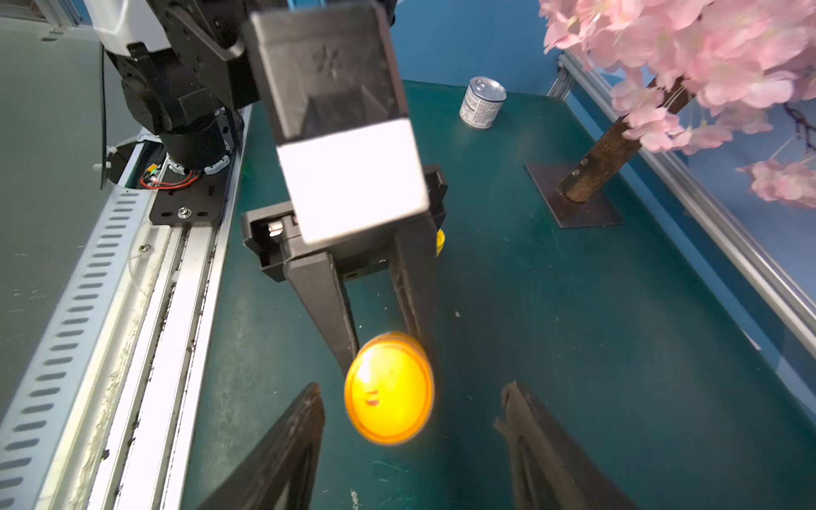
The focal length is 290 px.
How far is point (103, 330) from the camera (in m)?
0.265
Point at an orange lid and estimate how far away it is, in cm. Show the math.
Location: (389, 379)
Edge pixels: (344, 388), (434, 388)
Size in the image = 434 - 344 = 90 px
Actual size ≈ 3.2 cm
Depth = focal length × actual size / size in the image = 290 × 3.2 / 90 = 10.3 cm
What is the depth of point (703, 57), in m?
0.207
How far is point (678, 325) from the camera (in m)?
0.426
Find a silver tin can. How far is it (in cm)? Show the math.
Location: (485, 94)
Edge pixels: (474, 128), (491, 79)
Size in the image = √((491 - 474)² + (128 - 79)²) = 52 px
Actual size ≈ 10.0 cm
Depth = focal length × actual size / size in the image = 290 × 10.0 / 52 = 55.8 cm
